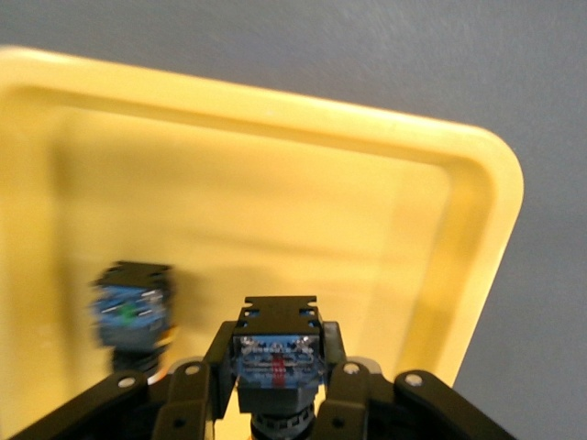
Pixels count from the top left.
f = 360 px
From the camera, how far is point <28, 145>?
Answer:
17.0cm.
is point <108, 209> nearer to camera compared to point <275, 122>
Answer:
No.
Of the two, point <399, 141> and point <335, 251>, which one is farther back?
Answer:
Point <335, 251>.
